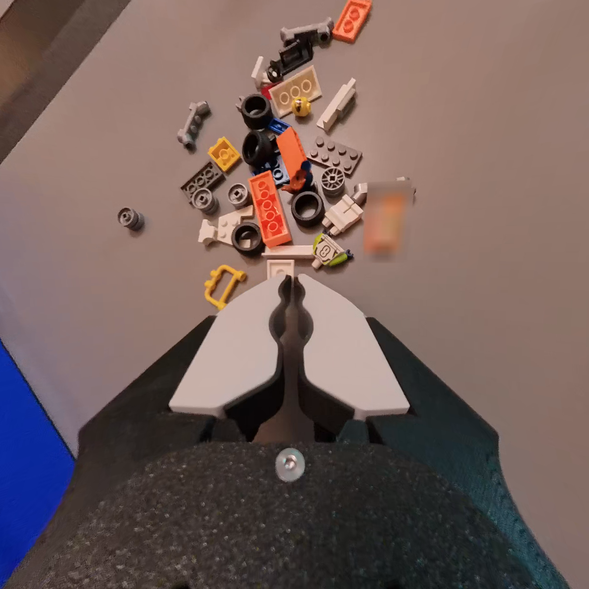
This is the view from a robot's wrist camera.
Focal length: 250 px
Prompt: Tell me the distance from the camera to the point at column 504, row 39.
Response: 14.7 cm.

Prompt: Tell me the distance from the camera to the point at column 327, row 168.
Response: 16.0 cm.

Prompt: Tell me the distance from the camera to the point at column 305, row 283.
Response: 11.6 cm.

